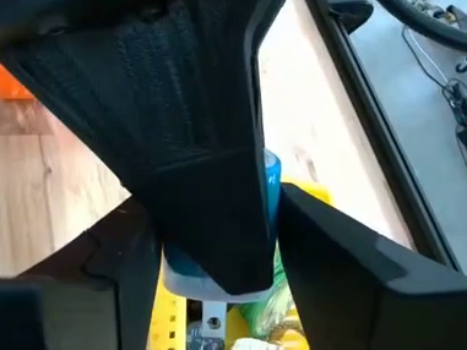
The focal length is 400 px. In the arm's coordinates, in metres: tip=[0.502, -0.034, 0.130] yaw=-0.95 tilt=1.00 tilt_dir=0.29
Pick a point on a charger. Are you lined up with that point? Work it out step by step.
Charger: at (193, 278)
Going straight down, the gripper lands at: (81, 290)
Offset right in the picture ≈ -0.007 m (as if seen from straight overhead; perspective puts the point's pixel right of the landing spot)
Offset up in the picture ≈ -0.021 m (as if seen from straight overhead; perspective puts the point's pixel above the landing spot)
Picture right, in the arm's axes = (cos(yaw), sin(yaw)) = (cos(-0.95), sin(-0.95)) = (0.582, -0.813)
Picture up, in the arm's axes = (-sin(yaw), cos(yaw)) = (0.813, 0.582)
Move = offset right × picture right + offset up × picture up = -0.007 × (0.582, -0.813) + (-0.021) × (0.813, 0.582) = (-0.021, -0.007) m
Target = tip + move = (0.502, -0.034) + (-0.021, -0.007) = (0.481, -0.041) m
Length of the move = √((-0.021)² + (-0.007)²) = 0.022 m
Lined up (within 0.02 m)? 0.022 ≥ 0.02, so no
